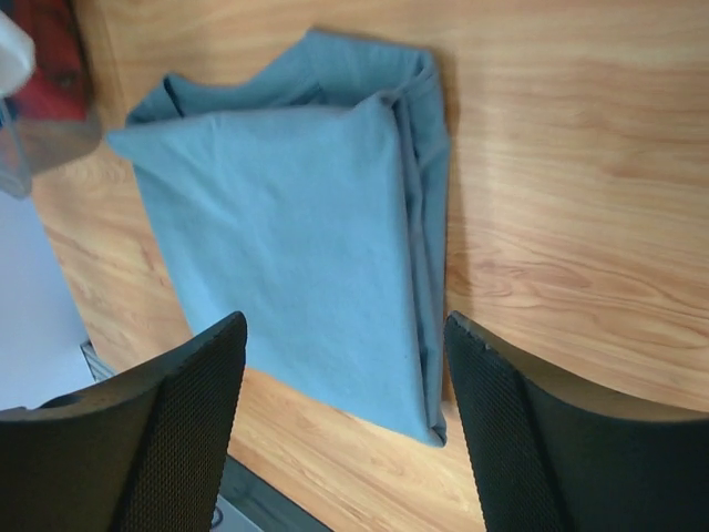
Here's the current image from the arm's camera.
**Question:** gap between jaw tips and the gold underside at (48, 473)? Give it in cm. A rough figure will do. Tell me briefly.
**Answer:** I don't see any gold underside in this image.

**Question:** Along the gripper's pointing direction, would the shirt at (289, 233) lie beyond a 18 cm advance?
**Answer:** No

